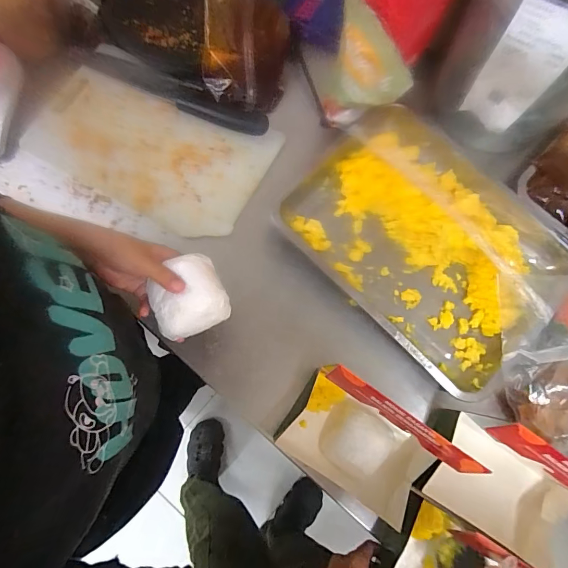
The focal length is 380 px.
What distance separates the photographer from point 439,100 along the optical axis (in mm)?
617

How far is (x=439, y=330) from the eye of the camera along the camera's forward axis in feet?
1.836

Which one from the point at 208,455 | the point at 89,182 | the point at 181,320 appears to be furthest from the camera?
the point at 208,455

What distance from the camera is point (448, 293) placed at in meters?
0.577

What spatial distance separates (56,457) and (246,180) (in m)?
0.454

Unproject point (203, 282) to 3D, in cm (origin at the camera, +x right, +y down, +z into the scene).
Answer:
(-8.2, -0.2, 38.3)

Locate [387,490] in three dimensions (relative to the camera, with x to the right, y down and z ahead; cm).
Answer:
(12.9, 25.6, 46.9)

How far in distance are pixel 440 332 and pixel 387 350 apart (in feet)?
0.286

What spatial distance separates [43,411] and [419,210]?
51.8cm

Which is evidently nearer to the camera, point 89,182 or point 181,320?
point 181,320

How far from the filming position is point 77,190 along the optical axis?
1.935 feet

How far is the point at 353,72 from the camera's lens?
0.495 meters

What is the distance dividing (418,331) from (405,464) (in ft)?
0.596

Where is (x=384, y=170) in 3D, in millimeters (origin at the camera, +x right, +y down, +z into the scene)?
(155, -175, 582)

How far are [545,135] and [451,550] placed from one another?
0.620 meters

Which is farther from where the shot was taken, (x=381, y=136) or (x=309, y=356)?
(x=381, y=136)

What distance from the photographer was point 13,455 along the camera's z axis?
0.784 feet

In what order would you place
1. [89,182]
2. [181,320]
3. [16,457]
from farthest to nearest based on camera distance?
[89,182]
[181,320]
[16,457]

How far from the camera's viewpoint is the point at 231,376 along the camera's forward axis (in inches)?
20.91

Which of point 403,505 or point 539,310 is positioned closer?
point 403,505

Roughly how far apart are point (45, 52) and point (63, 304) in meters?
0.586

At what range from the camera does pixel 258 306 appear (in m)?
0.567

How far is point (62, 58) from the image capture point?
0.646 metres
